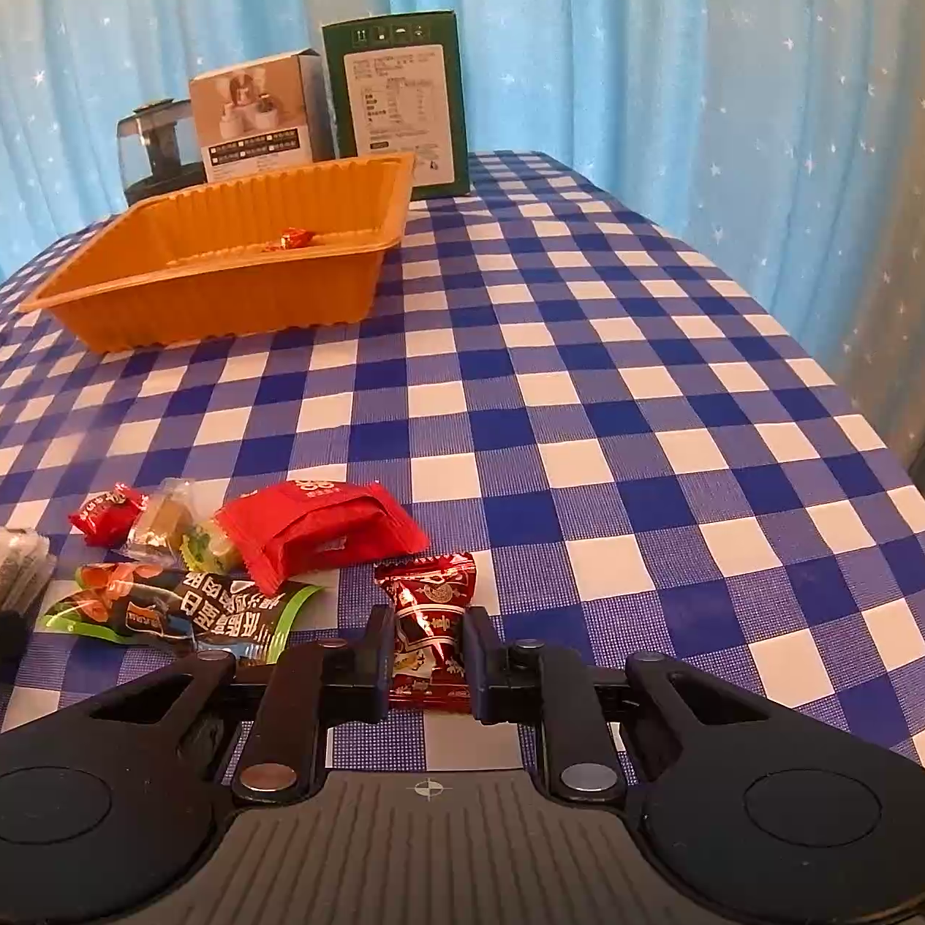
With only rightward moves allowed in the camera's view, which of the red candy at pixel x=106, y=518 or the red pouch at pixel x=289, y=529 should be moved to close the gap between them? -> the red candy
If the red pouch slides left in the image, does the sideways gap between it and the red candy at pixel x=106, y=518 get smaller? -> yes
